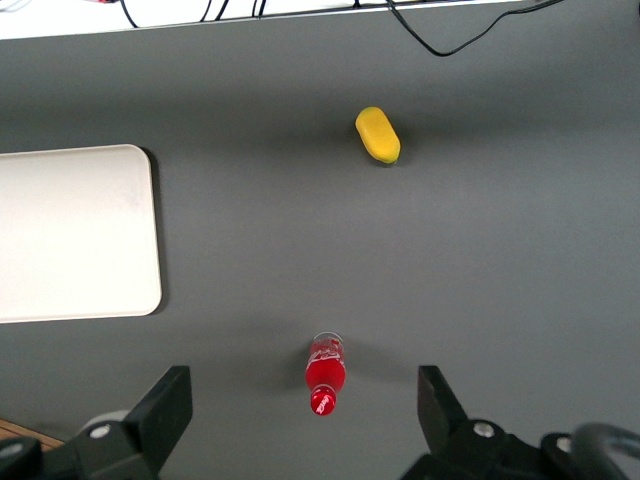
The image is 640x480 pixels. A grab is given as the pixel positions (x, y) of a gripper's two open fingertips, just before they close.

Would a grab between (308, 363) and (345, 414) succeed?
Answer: Yes

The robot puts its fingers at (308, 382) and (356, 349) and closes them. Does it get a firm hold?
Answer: No

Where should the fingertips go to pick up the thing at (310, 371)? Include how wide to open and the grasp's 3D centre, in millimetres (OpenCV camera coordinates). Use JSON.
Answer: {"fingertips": [[304, 382], [344, 386]], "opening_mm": 48, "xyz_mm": [0, 172, 458]}

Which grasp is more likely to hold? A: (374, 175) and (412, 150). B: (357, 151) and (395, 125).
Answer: B

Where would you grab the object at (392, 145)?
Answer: [[357, 149], [395, 127]]

